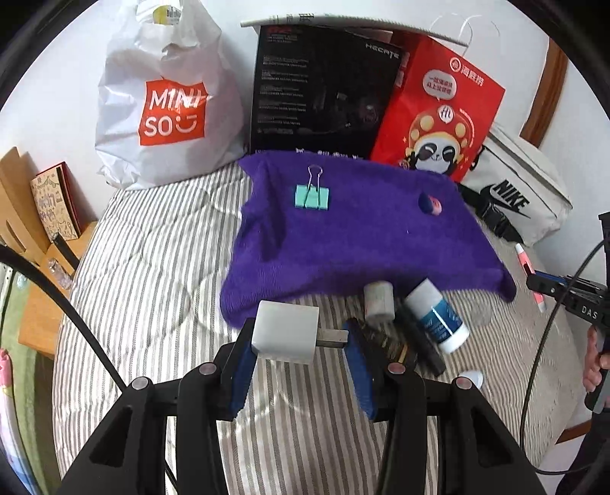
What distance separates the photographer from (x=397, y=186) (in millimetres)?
347

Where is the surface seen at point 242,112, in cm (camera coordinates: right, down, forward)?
(-8.7, -22.4, 28.5)

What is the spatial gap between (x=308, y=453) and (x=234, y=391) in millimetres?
126

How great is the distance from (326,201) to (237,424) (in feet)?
0.86

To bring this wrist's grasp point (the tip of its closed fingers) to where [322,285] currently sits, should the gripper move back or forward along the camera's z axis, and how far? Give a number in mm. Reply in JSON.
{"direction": "forward", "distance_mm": 76}

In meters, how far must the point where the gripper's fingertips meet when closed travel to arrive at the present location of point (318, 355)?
0.07

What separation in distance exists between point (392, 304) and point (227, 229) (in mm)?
195

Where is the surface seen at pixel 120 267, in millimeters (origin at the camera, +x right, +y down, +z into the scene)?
(-206, 3, 209)

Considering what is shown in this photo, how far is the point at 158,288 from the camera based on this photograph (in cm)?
20.3

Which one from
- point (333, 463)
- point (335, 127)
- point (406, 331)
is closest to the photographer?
point (333, 463)

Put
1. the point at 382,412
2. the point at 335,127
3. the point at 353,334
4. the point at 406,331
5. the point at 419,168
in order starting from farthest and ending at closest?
the point at 419,168 → the point at 335,127 → the point at 406,331 → the point at 353,334 → the point at 382,412

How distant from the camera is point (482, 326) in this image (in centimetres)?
22.6

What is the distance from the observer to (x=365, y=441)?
146 millimetres

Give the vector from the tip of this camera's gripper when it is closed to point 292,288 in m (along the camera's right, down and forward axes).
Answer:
(-0.007, -0.015, 0.062)

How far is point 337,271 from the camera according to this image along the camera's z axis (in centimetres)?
19.9

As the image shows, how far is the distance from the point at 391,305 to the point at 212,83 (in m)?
0.30

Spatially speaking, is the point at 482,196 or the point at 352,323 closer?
the point at 352,323

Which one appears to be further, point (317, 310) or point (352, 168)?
point (352, 168)

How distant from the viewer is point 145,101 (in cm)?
18.2

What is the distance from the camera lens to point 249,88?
25.9cm

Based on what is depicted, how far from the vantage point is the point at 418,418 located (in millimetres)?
50

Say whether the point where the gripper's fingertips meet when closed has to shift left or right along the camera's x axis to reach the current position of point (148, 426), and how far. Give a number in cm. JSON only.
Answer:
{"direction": "left", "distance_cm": 4.6}

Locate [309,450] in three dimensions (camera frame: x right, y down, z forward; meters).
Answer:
(0.006, 0.143, 0.138)

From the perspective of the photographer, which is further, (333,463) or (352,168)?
(352,168)

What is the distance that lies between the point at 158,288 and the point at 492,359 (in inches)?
15.40

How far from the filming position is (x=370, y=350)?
88 mm

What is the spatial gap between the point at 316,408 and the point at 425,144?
16.53 inches
